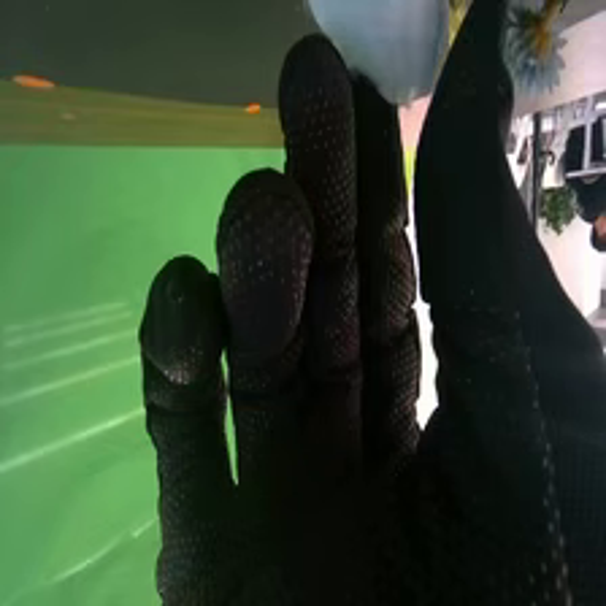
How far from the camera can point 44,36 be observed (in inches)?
6.11

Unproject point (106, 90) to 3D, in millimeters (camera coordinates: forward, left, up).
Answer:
(206, 135, 80)

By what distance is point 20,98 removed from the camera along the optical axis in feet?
0.668

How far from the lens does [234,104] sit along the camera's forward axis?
0.253 m

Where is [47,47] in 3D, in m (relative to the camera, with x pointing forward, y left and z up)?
(0.162, 0.138, 0.076)

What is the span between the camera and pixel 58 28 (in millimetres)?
154

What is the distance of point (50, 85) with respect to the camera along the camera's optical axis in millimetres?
193

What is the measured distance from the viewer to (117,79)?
199 millimetres

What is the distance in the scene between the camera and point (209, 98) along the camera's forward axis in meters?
0.239

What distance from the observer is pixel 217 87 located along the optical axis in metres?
0.228

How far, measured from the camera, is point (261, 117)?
28.4 cm
